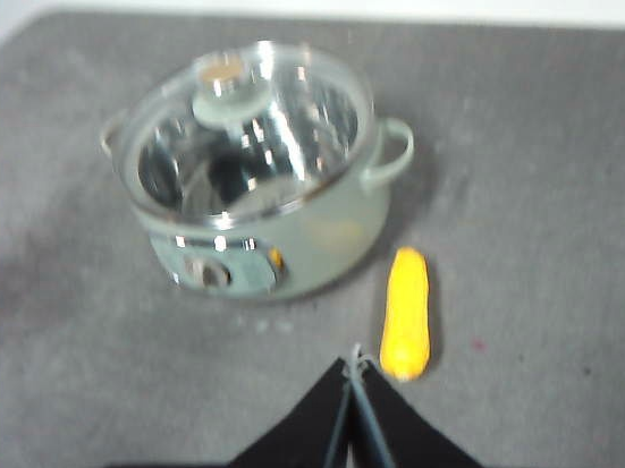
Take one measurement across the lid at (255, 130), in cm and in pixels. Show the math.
Actual size ≈ 23.9 cm
Edges: (116, 168), (371, 99)
Apparent size = √((371 − 116)² + (168 − 99)²) = 264 px
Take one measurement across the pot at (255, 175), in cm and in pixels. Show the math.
Actual size ≈ 23.5 cm
Edges: (154, 250), (370, 93)
Apparent size = √((370 − 154)² + (250 − 93)²) = 267 px
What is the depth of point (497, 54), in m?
0.684
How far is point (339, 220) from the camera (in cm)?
43.6
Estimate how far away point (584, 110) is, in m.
0.600
